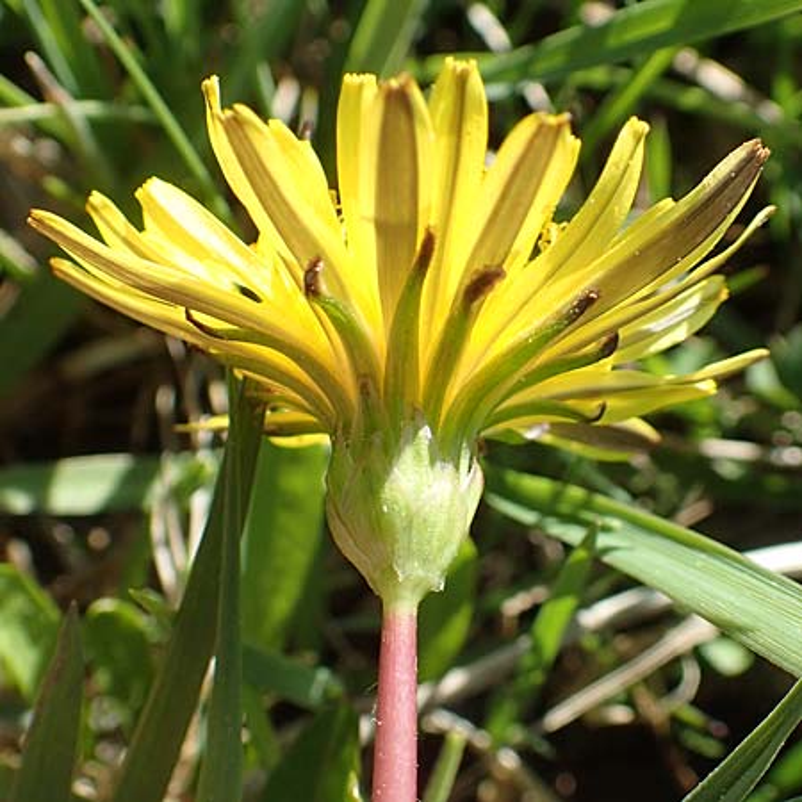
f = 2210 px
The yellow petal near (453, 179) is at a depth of 103 millimetres.
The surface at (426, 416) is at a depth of 109 millimetres.
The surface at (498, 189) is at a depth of 102 millimetres.
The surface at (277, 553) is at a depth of 133 millimetres.
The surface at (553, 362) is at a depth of 110 millimetres.
